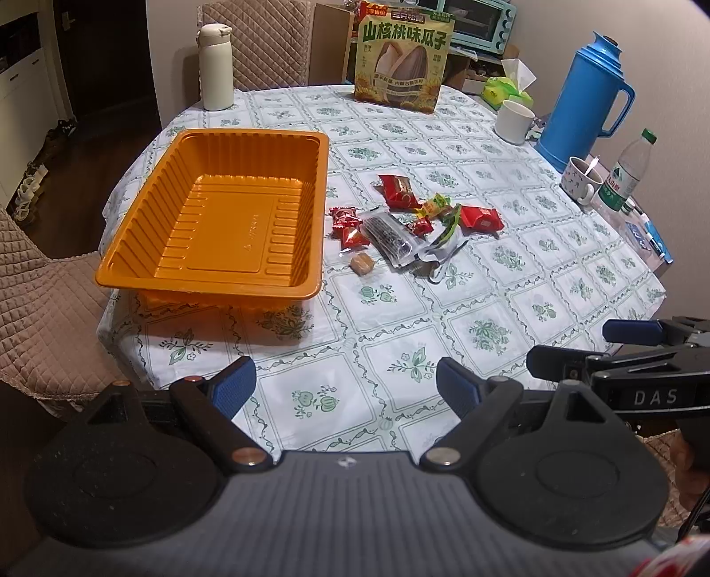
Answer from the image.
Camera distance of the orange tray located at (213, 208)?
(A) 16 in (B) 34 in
A
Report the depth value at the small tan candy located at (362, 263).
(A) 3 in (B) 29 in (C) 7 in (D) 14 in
D
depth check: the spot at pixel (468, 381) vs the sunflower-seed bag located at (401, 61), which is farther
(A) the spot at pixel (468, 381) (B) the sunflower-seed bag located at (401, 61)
B
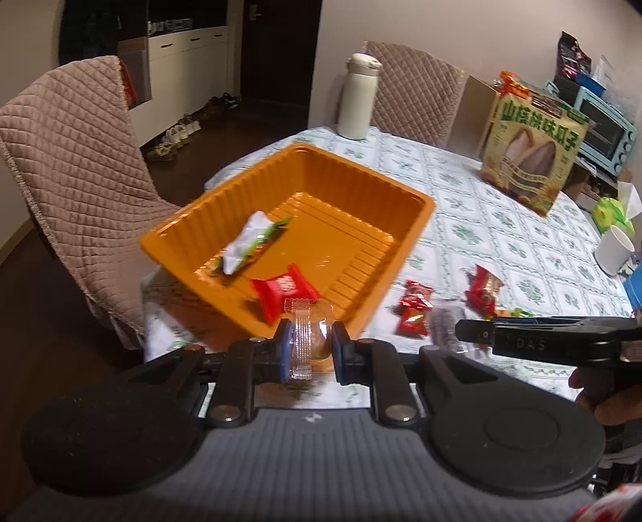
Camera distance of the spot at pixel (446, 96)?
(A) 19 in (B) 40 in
B
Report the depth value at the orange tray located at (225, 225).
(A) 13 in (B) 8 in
A
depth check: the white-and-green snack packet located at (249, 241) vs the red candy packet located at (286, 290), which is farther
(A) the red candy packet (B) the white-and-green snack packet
B
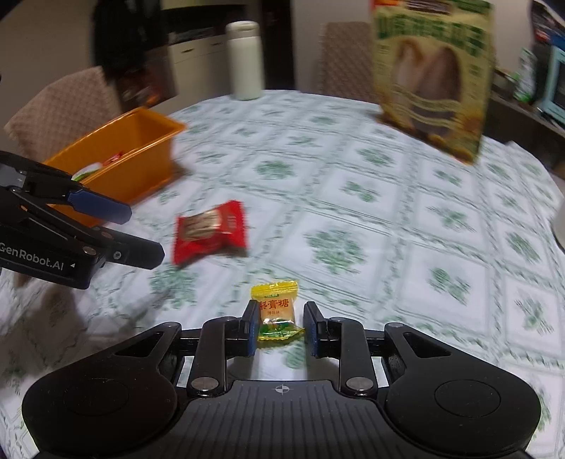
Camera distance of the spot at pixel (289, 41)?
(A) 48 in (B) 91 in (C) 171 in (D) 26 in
B
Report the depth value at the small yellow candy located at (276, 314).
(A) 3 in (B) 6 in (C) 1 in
B
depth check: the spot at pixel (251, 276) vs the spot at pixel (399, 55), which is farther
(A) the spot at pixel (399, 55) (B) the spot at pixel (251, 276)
A
